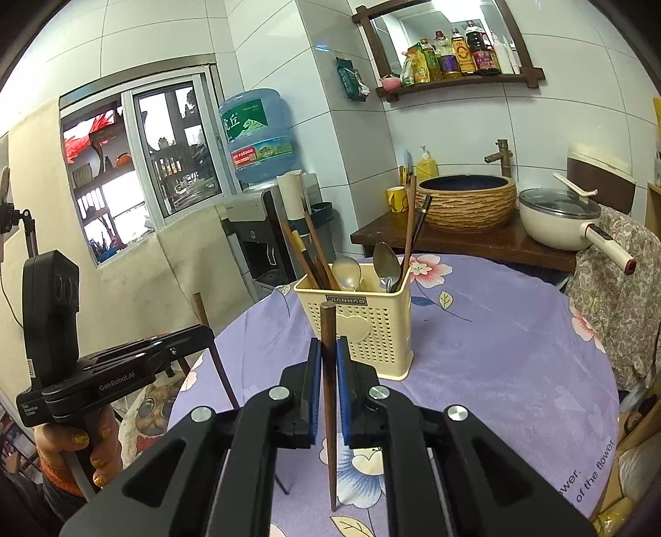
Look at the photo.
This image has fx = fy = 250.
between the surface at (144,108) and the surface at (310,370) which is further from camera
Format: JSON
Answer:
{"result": "surface at (144,108)"}
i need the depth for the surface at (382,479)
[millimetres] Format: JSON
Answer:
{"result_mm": 211}
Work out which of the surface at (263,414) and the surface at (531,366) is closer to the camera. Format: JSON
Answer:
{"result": "surface at (263,414)"}
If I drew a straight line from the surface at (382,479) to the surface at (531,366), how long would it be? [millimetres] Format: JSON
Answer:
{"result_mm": 249}
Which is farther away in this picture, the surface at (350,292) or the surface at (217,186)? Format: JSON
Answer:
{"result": "surface at (217,186)"}
